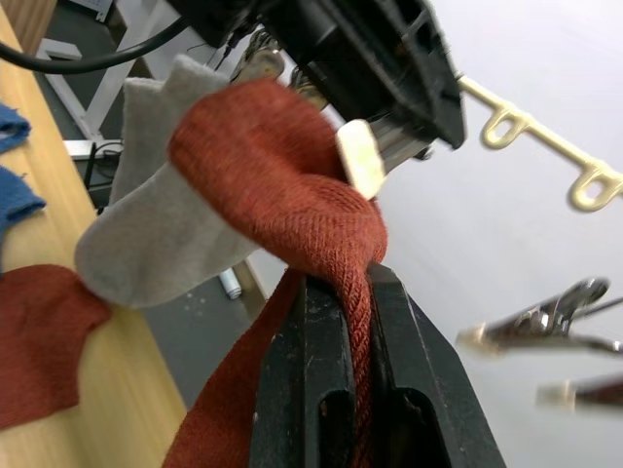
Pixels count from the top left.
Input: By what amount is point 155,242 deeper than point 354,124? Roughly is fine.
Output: Around 10 cm, I think.
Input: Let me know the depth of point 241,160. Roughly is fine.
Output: Roughly 9 cm from the viewpoint.
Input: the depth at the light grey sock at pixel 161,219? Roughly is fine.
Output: The camera is 20 cm from the light grey sock at pixel 161,219.
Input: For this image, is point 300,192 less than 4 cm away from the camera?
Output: No
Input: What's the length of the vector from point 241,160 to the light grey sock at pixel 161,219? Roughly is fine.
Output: Just about 12 cm.
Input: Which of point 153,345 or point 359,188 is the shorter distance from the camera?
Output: The nearer one is point 359,188.
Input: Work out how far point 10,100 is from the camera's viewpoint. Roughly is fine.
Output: Estimated at 30 cm.
